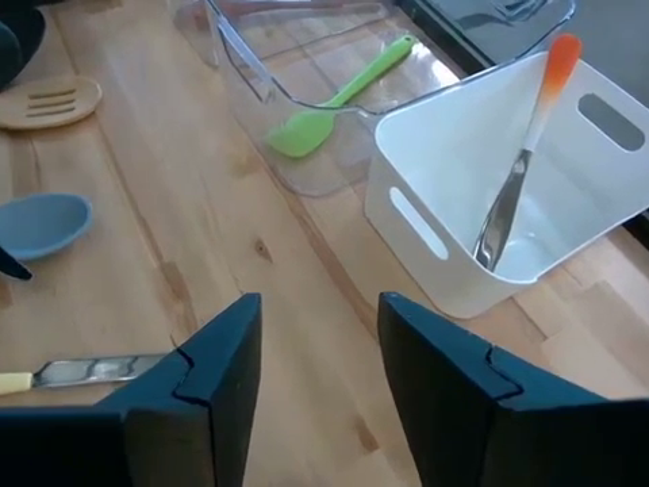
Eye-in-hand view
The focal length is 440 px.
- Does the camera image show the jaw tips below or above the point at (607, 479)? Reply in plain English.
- In the camera image, the jaw tips are above the point at (607, 479).
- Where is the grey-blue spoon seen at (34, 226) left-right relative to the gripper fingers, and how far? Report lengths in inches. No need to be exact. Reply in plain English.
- The lateral move that lines the hand up with the grey-blue spoon seen at (34, 226) is 7 inches to the left.
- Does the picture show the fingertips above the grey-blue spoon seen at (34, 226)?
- No.
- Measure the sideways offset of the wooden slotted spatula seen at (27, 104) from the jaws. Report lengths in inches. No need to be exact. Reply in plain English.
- Seen from the wrist camera, the wooden slotted spatula seen at (27, 104) is offset from the fingertips by 9 inches to the left.
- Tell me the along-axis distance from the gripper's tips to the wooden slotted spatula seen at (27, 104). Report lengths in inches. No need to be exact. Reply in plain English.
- The forward offset of the wooden slotted spatula seen at (27, 104) from the gripper's fingertips along the tool axis is 12 inches.
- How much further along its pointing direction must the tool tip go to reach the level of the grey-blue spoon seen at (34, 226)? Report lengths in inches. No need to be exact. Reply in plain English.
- Moving straight along its axis, the tool tip reaches the level of the grey-blue spoon seen at (34, 226) after 8 inches.
